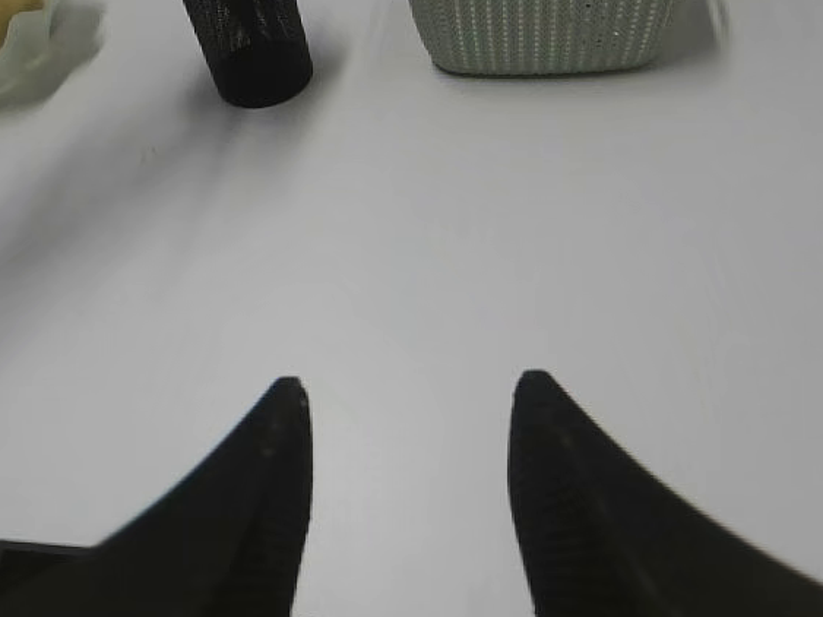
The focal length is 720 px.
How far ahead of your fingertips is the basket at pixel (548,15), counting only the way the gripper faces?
38.5 centimetres
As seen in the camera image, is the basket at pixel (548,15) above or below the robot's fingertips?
above
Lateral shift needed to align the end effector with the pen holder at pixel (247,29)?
left: 10.2 centimetres
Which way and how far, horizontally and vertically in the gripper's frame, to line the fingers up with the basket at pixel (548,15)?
right: 9.4 centimetres; up: 3.7 centimetres
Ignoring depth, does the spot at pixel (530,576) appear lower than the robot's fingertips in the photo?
yes
